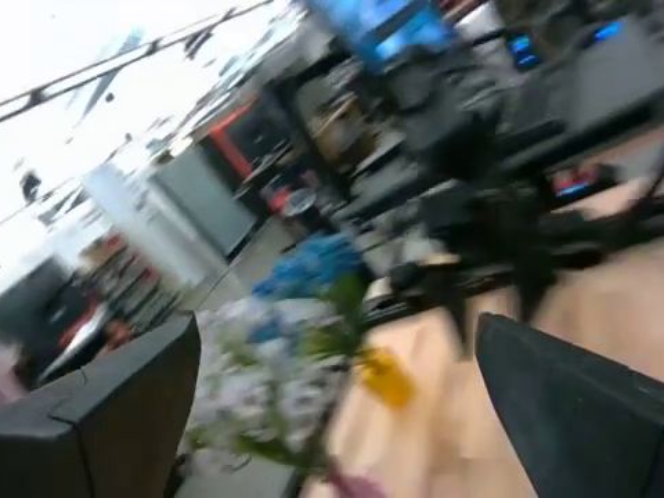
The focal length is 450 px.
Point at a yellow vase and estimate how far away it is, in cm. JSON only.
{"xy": [386, 379], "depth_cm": 69.9}
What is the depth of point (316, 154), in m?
1.235
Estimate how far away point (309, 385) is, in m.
0.396
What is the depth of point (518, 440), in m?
0.090
